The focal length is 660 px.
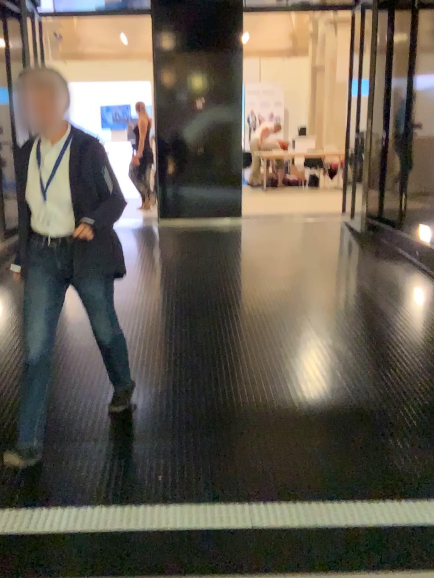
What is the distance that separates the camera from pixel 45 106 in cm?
285

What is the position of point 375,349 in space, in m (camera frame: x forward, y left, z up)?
(4.22, -1.00, -0.38)

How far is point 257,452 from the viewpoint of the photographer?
3.10 m

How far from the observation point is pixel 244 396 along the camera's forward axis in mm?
3679

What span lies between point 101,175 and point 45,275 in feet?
1.90

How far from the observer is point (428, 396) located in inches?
142

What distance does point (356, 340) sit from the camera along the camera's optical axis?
438 centimetres

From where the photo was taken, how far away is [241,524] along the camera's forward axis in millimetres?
2535

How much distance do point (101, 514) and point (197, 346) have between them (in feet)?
6.15

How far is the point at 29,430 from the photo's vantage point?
289 centimetres

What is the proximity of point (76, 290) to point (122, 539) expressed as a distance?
1210mm

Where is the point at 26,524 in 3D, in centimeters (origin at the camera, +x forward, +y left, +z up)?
(252, 74, -92)

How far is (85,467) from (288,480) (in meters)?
0.91

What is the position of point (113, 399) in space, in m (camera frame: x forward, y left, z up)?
(3.46, 0.54, -0.58)

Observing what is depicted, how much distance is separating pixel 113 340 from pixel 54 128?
1048 mm

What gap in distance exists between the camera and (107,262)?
296cm

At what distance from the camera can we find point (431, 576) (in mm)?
2276
